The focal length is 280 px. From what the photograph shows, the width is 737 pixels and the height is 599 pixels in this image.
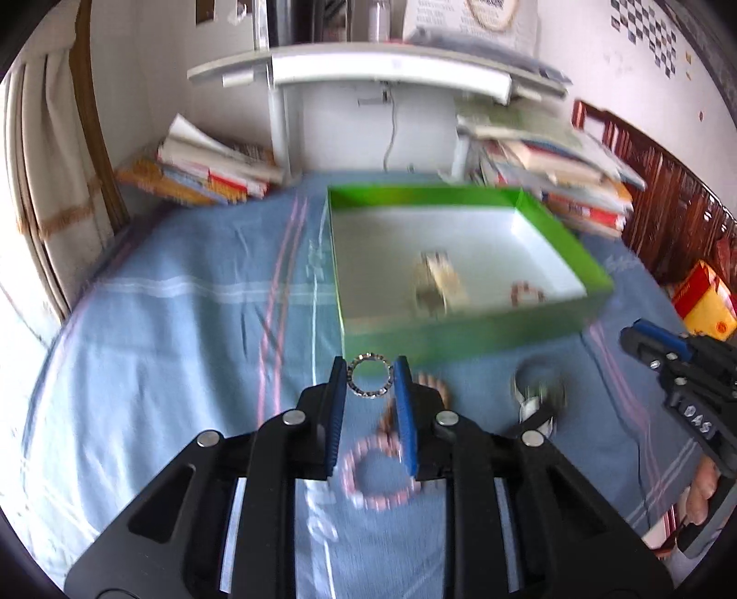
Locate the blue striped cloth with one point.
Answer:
(184,323)

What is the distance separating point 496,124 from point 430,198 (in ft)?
0.458

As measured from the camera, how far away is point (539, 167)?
0.317 meters

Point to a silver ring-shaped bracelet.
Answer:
[370,380]

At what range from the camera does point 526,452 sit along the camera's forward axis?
58 mm

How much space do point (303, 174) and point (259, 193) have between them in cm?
14.7

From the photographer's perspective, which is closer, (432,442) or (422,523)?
(432,442)

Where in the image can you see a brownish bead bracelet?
[433, 384]

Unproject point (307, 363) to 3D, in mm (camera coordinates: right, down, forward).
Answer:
(-51, 61, 233)

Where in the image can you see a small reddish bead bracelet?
[527, 293]

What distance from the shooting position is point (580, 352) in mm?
238

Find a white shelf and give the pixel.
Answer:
[392, 68]

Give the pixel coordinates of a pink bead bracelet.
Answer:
(375, 474)

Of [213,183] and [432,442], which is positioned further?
[213,183]

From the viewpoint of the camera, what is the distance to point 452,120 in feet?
1.627

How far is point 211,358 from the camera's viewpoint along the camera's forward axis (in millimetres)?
226

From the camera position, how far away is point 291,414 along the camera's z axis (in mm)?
78

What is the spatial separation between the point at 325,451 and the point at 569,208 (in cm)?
52.2

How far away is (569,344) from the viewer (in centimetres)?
24.6

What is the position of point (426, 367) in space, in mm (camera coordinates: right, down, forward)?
(49, 63, 228)

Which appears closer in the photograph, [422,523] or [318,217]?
[422,523]

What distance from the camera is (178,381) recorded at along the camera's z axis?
0.208 meters

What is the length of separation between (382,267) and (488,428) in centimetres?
20.2
